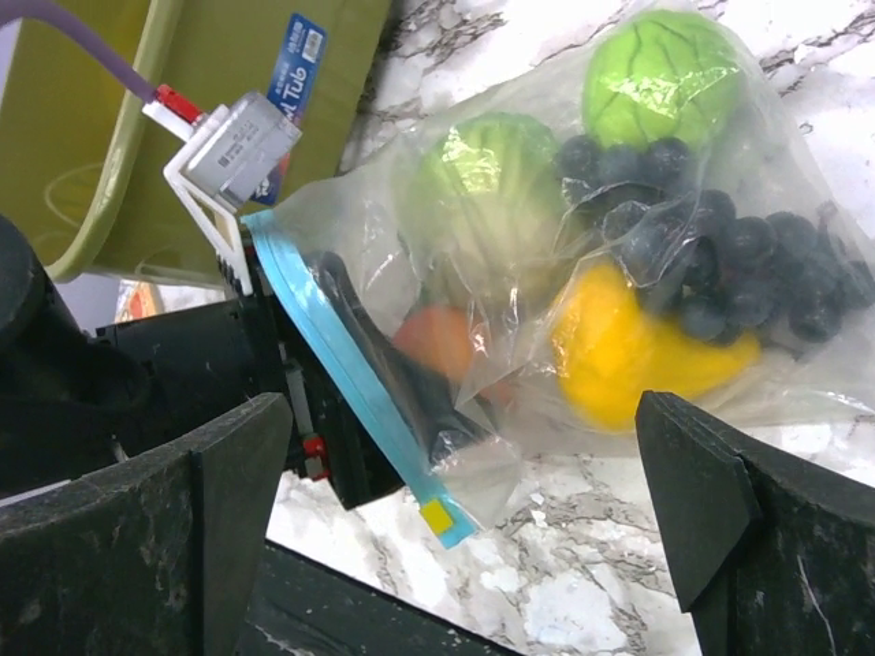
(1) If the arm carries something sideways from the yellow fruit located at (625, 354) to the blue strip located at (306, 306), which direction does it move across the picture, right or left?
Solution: Left
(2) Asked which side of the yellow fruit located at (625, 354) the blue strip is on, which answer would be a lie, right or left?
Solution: Right
